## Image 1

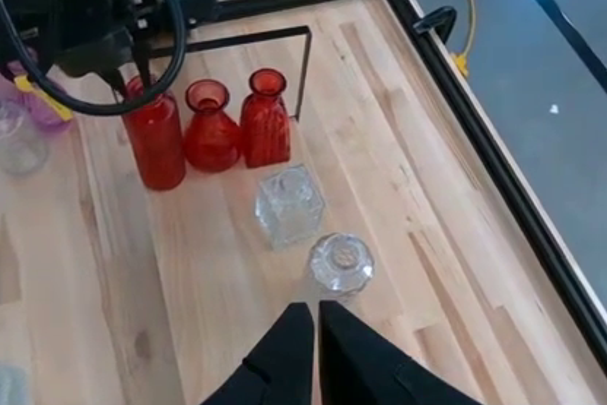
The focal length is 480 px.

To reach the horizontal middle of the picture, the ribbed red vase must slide right.
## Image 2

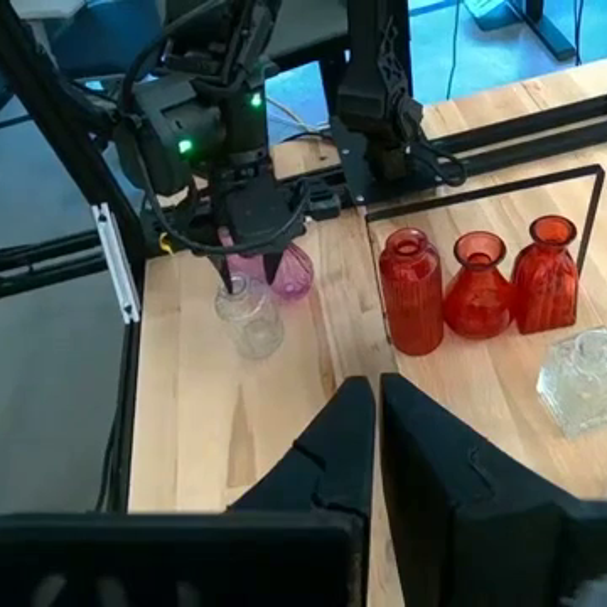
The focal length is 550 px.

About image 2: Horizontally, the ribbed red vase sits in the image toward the right.
